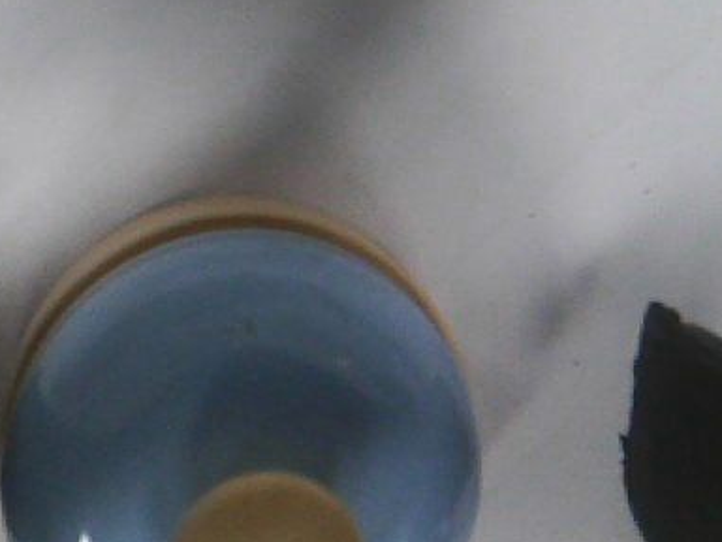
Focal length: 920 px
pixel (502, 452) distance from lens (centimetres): 14.1
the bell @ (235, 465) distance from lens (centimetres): 9.7
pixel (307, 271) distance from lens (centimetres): 10.8
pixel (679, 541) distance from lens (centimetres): 10.0
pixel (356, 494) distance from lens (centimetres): 10.0
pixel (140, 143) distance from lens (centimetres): 12.1
